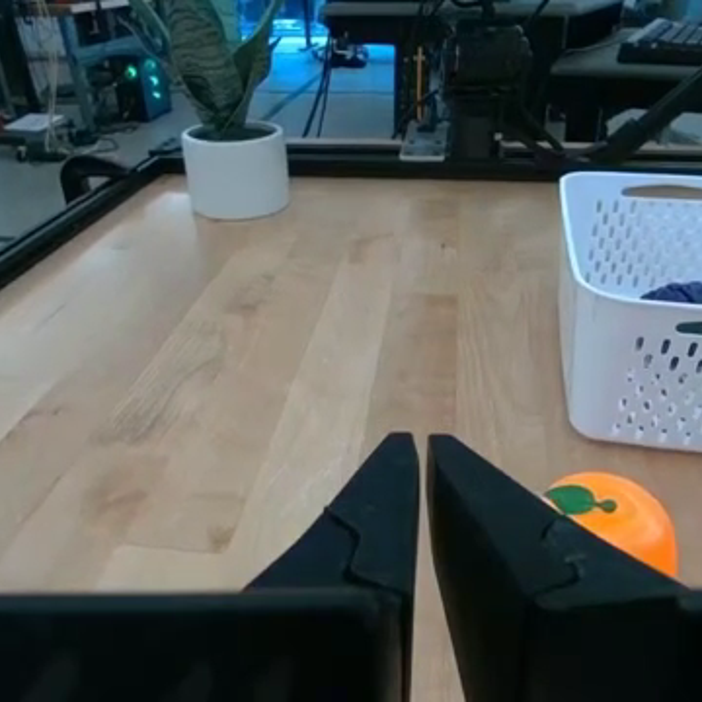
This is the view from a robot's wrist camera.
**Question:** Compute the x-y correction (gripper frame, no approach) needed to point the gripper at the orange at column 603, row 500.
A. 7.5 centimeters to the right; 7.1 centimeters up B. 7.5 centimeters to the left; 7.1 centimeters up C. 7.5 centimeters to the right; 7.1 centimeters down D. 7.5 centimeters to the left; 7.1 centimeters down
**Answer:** C

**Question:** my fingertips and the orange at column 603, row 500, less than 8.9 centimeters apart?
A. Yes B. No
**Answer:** B

